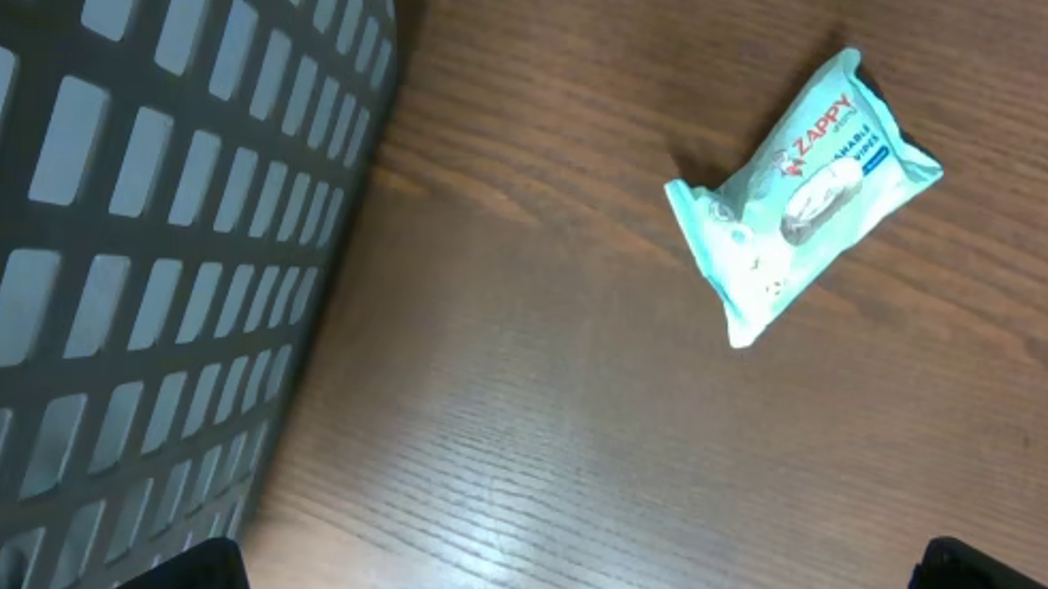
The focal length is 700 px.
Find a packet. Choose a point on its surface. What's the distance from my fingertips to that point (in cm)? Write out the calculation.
Where the fingertips would meet: at (568, 580), depth ~ 9.5 cm
Packet: at (839, 169), depth ~ 29.7 cm
Ahead = object depth - fingertip depth = 29.7 - 9.5 = 20.2 cm
Right of the fingertips ~ 11.5 cm
Down from the fingertips ~ -10.5 cm
Distance = sqrt(ahead**2 + right**2 + down**2) = sqrt(20.2**2 + 11.5**2 + (-10.5)**2) = 25.5 cm
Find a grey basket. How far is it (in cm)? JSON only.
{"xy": [137, 90], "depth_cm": 15.7}
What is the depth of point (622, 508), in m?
0.348
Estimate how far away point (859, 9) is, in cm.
33.1
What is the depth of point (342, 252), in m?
0.354
